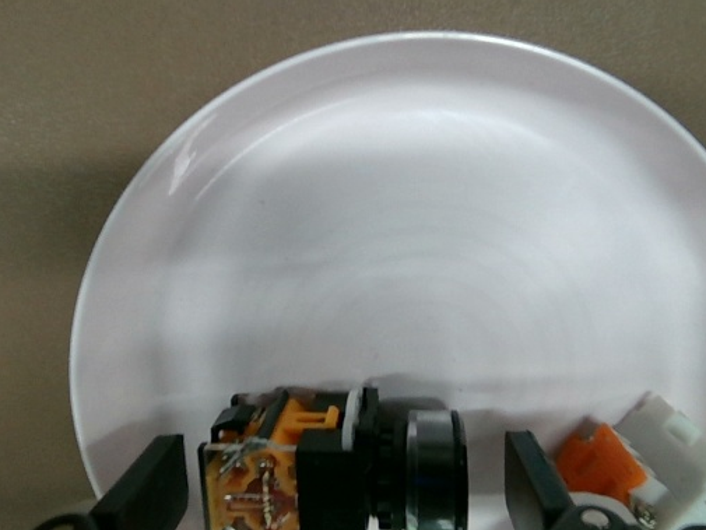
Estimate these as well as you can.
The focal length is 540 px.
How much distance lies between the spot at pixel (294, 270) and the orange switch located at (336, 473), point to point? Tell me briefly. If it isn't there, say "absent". roughly 5.4 cm
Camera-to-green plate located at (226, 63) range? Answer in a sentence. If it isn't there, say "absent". absent
